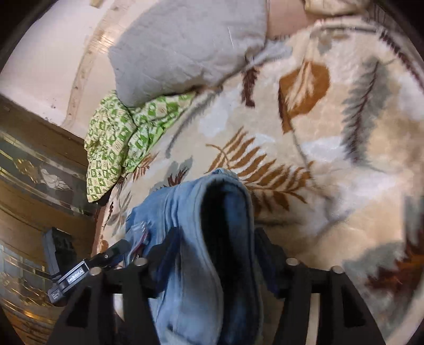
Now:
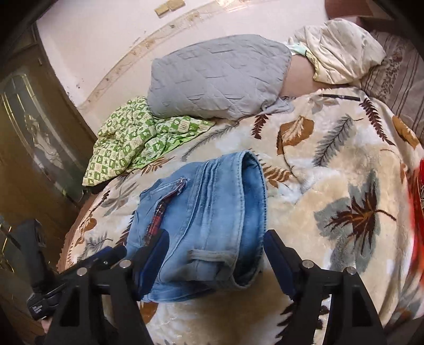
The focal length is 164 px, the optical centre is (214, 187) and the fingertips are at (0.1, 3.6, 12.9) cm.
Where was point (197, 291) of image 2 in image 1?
out of view
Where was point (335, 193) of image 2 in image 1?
[382, 232]
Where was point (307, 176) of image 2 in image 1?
[337, 193]
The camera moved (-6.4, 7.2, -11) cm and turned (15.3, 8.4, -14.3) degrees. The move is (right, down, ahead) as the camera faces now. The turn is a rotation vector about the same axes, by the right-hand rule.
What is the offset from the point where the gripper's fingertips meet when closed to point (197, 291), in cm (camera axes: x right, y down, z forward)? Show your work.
Match in image 1: out of view, so can't triangulate
Depth by eye ≈ 17.6 cm
Right of the camera ≈ -2.1 cm
Down from the camera ≈ 13.2 cm
From the fingertips = (right, down, depth) − fingertips = (-2.1, 13.2, 17.6) − (0.1, 3.6, 12.9) = (-2.2, 9.6, 4.7) cm
Is that point where the fingertips would close? no
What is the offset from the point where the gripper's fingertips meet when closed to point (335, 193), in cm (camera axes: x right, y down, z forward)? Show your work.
Match in image 1: (382, 232)
Lens distortion: too large to triangulate
Depth by eye ≈ 17.9 cm
Right of the camera ≈ 16.5 cm
Down from the camera ≈ 0.8 cm
From the fingertips = (right, down, depth) − fingertips = (16.5, 0.8, 17.9) − (0.1, 3.6, 12.9) = (16.4, -2.8, 5.0) cm
Is that point where the fingertips would close? no
